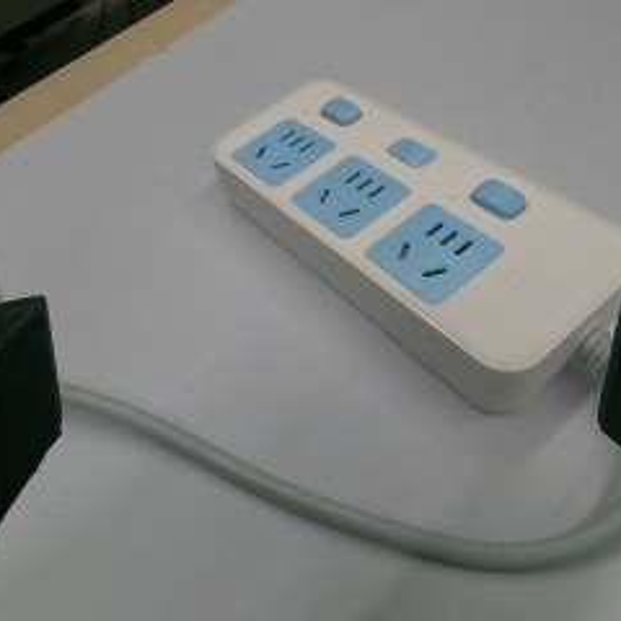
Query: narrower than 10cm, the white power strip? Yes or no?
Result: Yes
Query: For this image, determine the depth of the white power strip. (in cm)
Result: 18.2cm
